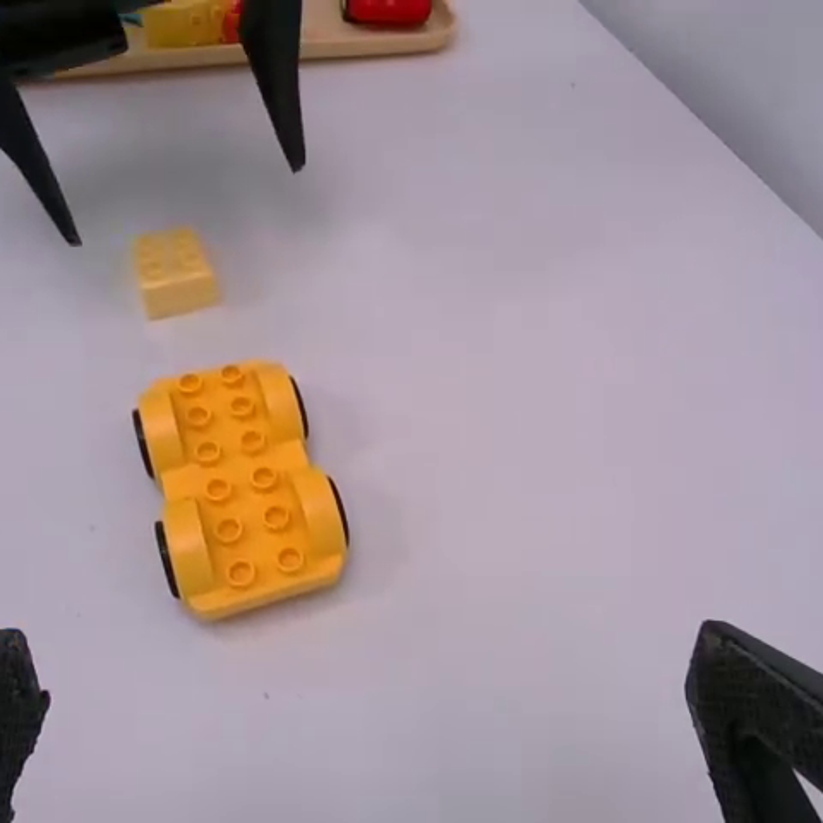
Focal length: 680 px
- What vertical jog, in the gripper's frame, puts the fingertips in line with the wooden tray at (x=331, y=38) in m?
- up by 0.106 m
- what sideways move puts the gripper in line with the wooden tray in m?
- left by 0.021 m
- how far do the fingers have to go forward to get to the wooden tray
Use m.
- approximately 0.434 m
